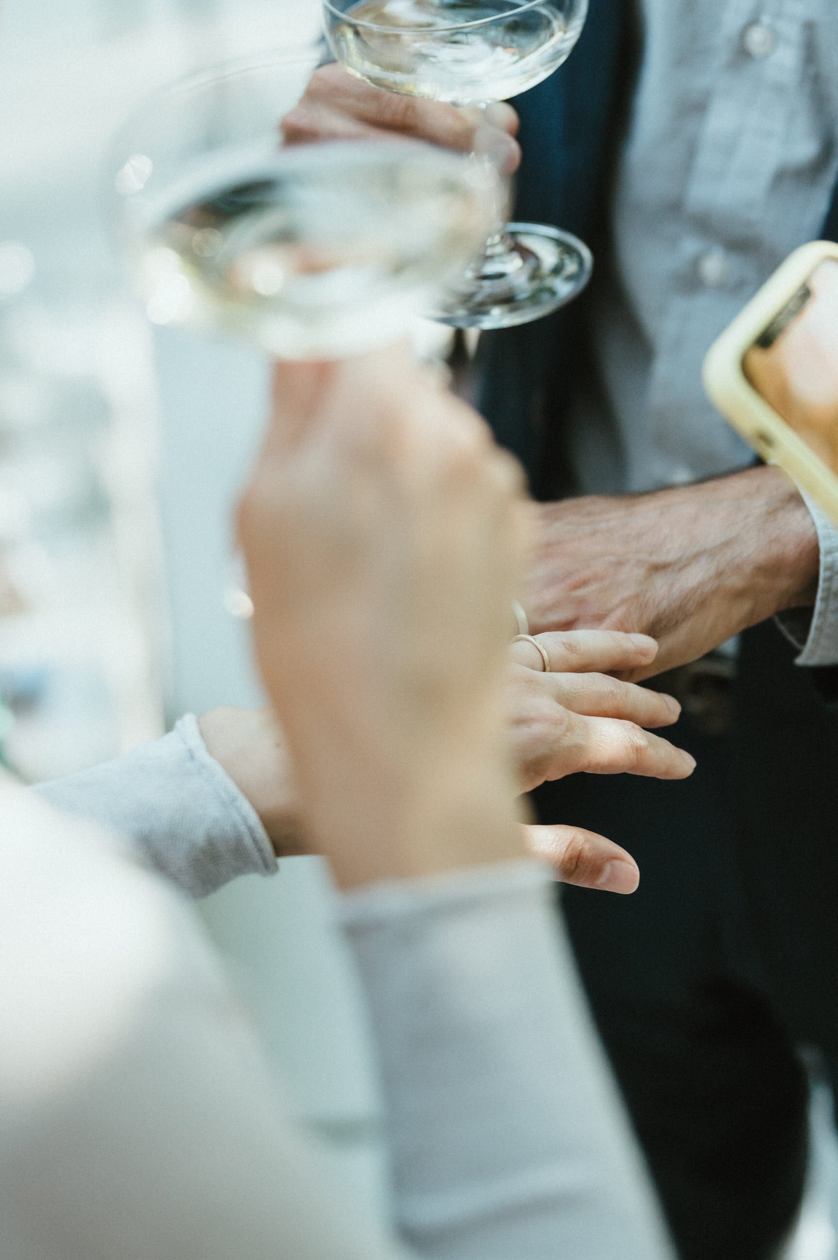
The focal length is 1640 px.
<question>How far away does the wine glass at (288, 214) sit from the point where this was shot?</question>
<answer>Approx. 43.0 cm.</answer>
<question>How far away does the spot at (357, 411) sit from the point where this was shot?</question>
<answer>Approx. 35.6 cm.</answer>
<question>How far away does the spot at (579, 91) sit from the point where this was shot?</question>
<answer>Approx. 63.1 cm.</answer>
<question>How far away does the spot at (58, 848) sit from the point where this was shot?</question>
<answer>Approx. 36.8 cm.</answer>
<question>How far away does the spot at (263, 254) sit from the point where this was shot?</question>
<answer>Approx. 41.6 cm.</answer>
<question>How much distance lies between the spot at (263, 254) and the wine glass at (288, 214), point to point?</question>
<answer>Approx. 2.0 cm.</answer>
